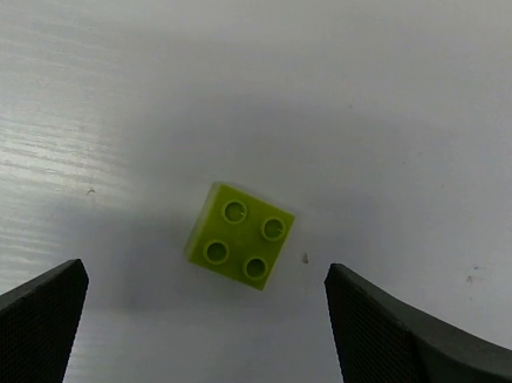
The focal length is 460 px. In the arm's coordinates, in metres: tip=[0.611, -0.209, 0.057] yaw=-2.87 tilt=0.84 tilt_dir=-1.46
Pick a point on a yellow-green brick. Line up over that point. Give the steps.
Yellow-green brick: pixel (241, 237)
Where the gripper would land: (195, 258)
Gap right in the picture ~ 0.018 m
Gap up in the picture ~ 0.008 m
Picture right, in the arm's axes = (cos(yaw), sin(yaw)) = (cos(-2.87), sin(-2.87)) = (-0.963, -0.268)
Picture up, in the arm's axes = (-sin(yaw), cos(yaw)) = (0.268, -0.963)
Move = gap right * picture right + gap up * picture up = 0.018 * (-0.963, -0.268) + 0.008 * (0.268, -0.963) = (-0.015, -0.013) m
New position = tip + move = (0.611, -0.209) + (-0.015, -0.013) = (0.596, -0.222) m
Length of the move = sqrt((-0.015)**2 + (-0.013)**2) = 0.01985 m
Already lined up (within 0.02 m)? 0.01985 < 0.02, so yes
